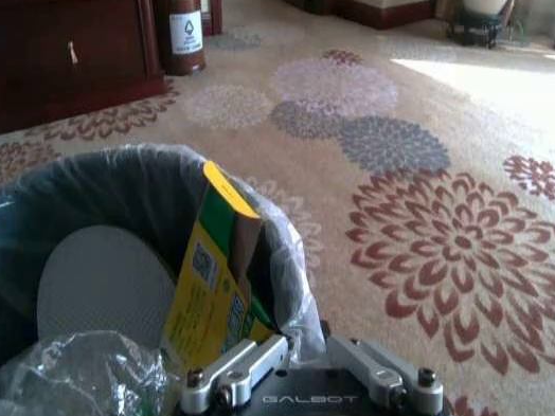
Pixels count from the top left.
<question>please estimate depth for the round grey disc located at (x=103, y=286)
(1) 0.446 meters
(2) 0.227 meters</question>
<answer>(2)</answer>
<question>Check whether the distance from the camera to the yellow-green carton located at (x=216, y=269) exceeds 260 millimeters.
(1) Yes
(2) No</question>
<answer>(2)</answer>
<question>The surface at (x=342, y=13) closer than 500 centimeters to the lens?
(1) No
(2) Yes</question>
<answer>(2)</answer>
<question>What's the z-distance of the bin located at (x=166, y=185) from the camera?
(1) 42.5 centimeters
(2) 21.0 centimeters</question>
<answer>(2)</answer>
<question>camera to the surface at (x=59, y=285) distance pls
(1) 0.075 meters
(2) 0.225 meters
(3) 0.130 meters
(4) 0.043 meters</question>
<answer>(2)</answer>
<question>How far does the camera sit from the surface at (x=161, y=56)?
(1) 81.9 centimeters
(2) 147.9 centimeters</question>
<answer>(2)</answer>
